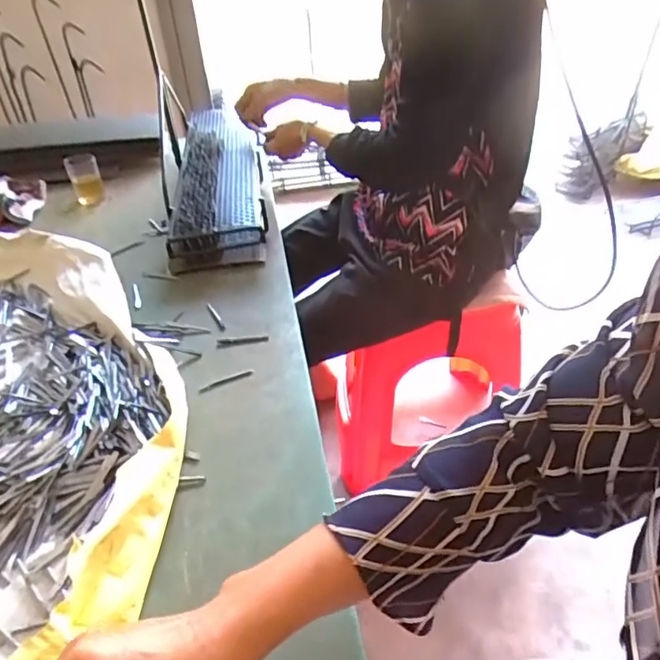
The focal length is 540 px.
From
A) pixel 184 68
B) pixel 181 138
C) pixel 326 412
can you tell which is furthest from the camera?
pixel 184 68

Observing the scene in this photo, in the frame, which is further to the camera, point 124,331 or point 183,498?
point 124,331

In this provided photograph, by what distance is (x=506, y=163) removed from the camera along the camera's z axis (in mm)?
879

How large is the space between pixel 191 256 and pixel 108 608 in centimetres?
56.2

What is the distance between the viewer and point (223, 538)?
0.497m

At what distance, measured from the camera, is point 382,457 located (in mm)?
1175

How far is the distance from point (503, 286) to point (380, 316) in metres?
0.259

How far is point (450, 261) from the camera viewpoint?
0.878 meters

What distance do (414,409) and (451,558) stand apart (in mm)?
1062

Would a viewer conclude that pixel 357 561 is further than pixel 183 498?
No

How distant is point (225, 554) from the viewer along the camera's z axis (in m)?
0.484

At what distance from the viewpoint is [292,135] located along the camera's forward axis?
1.008 m

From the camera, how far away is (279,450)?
0.574 meters

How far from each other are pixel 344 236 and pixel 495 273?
0.928 feet

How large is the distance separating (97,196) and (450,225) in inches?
29.39

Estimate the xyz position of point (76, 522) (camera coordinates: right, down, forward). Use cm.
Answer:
(-23.5, 17.8, 50.3)

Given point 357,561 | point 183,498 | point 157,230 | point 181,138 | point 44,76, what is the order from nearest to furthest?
point 357,561
point 183,498
point 157,230
point 181,138
point 44,76

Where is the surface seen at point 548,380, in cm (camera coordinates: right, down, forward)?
(13.1, 3.0, 32.5)

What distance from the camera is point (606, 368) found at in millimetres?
281

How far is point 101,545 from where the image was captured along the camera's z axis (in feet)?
1.457

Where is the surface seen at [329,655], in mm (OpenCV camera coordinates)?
(0, 241, 402)

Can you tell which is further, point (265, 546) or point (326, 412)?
point (326, 412)

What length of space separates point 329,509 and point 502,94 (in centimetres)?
60.0
